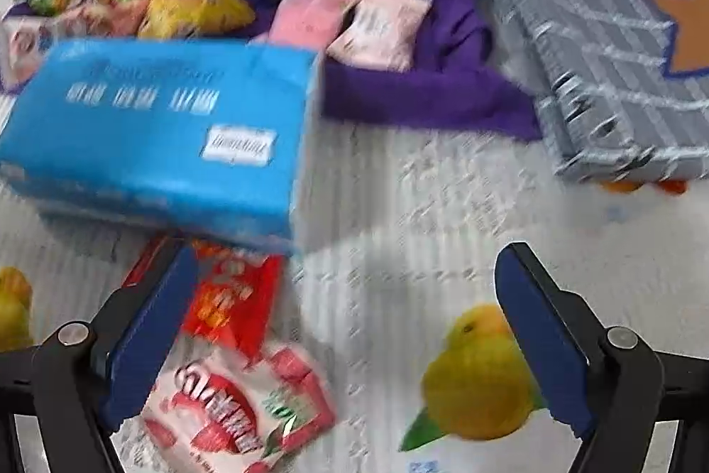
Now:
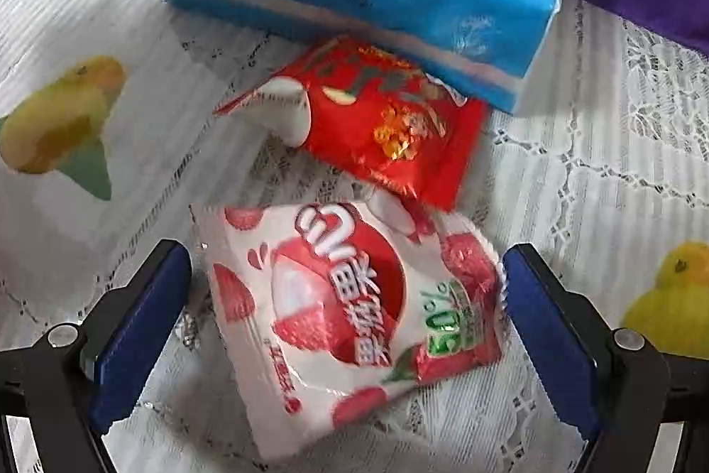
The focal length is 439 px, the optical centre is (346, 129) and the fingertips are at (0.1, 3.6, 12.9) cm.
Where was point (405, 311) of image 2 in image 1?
[259, 413]
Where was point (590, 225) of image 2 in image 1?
[380, 320]
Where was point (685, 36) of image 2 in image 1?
[460, 122]
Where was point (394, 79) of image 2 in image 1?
[207, 267]
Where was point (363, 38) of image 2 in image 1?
[182, 232]
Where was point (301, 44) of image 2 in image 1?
[144, 237]
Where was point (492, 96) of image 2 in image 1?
[283, 251]
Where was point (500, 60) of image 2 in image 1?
[273, 234]
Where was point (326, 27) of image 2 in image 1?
[154, 228]
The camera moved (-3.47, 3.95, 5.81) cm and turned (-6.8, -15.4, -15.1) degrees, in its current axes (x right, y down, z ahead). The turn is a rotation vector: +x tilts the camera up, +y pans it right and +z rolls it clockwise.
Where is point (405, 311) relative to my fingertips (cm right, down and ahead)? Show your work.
In image 1: (259, 413)
Lens distortion: too large to triangulate
Estimated depth ≈ 9.3 cm
Right of the camera ≈ 1.3 cm
Down from the camera ≈ 4.1 cm
Offset = (right, down, depth) − fingertips = (1.3, 4.1, 9.3) − (0.1, 3.6, 12.9) = (1.2, 0.5, -3.6) cm
Would the fingertips close on that exact spot? maybe
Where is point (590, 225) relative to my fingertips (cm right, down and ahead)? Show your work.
In image 1: (380, 320)
Lens distortion: too large to triangulate
Estimated depth ≈ 12.1 cm
Right of the camera ≈ 7.7 cm
Down from the camera ≈ 3.0 cm
Offset = (right, down, depth) − fingertips = (7.7, 3.0, 12.1) − (0.1, 3.6, 12.9) = (7.6, -0.6, -0.8) cm
Would the fingertips close on that exact spot? no
